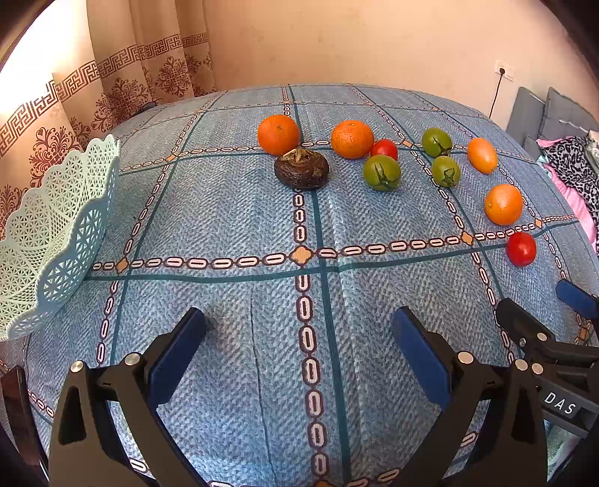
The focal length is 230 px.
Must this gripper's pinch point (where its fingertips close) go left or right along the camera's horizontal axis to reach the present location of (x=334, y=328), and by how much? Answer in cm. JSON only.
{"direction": "right", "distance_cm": 1.9}

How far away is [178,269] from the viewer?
0.415 ft

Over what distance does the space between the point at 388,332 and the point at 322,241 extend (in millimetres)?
66

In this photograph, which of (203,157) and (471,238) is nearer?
(471,238)

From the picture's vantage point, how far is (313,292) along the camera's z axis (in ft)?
0.391

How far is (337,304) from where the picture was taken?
115 millimetres

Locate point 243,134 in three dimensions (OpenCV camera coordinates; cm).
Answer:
(-5.8, -12.0, 22.5)

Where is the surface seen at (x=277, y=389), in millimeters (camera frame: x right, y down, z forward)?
(-9, 66, 91)

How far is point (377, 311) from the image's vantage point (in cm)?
11.2

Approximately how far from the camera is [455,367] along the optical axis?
5.7cm

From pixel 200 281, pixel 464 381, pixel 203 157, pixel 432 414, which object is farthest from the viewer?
pixel 203 157

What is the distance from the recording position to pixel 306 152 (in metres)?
0.160

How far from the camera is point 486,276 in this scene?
118mm

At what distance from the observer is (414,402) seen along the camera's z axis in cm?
8.2

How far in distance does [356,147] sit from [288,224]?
0.093 metres

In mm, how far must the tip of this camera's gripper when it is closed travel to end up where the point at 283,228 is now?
49

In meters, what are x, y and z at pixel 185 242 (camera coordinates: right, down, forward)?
(-0.072, -0.002, 0.138)

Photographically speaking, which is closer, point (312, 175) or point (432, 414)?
point (432, 414)

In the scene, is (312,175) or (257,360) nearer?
(257,360)

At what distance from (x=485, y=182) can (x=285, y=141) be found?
0.679ft

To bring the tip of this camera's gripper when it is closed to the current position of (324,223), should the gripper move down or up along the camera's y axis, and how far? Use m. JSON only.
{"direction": "up", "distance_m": 0.049}

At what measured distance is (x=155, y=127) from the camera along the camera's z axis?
10.27 inches

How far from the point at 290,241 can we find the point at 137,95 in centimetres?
58.0

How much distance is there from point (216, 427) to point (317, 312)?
0.078m

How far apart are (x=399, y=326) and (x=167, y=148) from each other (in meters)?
0.274

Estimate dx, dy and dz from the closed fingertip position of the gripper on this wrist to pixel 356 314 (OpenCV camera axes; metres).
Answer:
(0.031, 0.001, -0.019)

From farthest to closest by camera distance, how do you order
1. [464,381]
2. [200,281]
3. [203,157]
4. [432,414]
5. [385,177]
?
[203,157], [385,177], [200,281], [432,414], [464,381]
